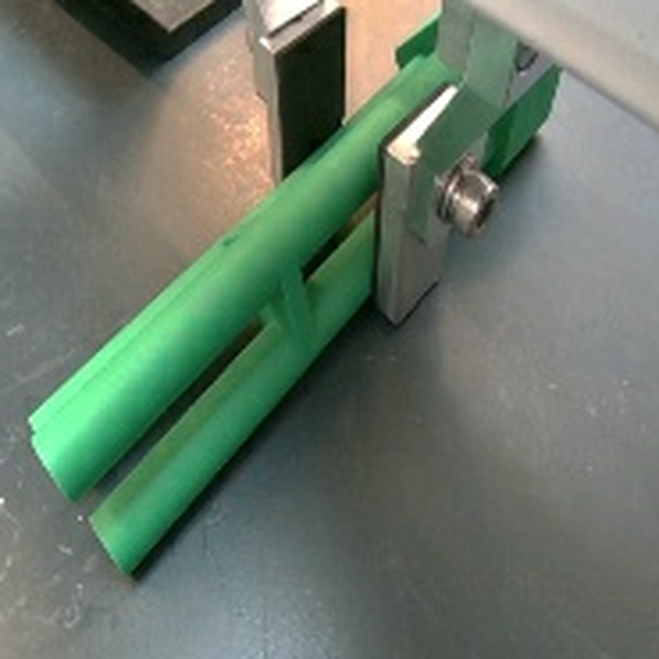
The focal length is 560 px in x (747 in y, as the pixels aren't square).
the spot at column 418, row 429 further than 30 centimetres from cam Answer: No
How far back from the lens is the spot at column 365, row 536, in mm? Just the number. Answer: 116
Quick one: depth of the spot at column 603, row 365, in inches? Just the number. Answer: 5.2
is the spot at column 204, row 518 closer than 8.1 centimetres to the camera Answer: No
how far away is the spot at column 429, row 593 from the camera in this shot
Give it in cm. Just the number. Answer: 11.0
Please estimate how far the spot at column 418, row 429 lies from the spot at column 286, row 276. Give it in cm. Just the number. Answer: 4.0
